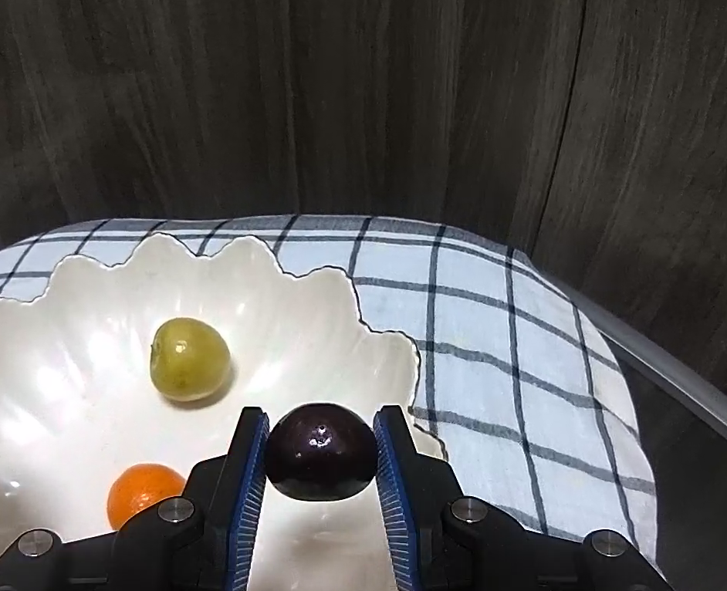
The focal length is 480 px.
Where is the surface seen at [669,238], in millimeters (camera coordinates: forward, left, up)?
(327, -251, 45)

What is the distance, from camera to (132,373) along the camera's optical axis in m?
0.276

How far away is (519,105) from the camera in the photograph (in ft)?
1.243

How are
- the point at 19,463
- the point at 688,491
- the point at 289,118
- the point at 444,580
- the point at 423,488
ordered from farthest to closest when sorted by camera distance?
the point at 289,118 > the point at 688,491 > the point at 19,463 > the point at 423,488 > the point at 444,580

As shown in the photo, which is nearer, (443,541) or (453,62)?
(443,541)

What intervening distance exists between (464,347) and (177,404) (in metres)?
0.188

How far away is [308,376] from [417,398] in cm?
6.9

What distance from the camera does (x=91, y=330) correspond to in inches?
10.69

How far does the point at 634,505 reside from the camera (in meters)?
0.221

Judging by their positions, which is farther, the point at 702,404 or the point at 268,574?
the point at 702,404

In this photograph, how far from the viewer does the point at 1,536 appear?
0.584 feet

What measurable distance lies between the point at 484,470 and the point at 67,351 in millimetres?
266

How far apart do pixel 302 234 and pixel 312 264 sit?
39 millimetres

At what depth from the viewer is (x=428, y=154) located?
0.490 metres

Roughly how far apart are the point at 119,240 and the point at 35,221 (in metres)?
0.166

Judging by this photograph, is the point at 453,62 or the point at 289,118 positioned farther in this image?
the point at 289,118

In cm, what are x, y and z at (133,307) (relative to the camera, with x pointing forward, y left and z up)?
(28.2, 14.9, -0.8)

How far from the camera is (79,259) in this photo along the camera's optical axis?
267mm

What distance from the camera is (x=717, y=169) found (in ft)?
0.883

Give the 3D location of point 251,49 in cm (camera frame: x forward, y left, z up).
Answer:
(53.3, 13.7, 31.3)

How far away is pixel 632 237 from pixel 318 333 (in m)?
0.279

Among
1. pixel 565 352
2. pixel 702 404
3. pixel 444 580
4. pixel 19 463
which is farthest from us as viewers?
pixel 702 404

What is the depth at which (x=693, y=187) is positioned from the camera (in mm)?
292
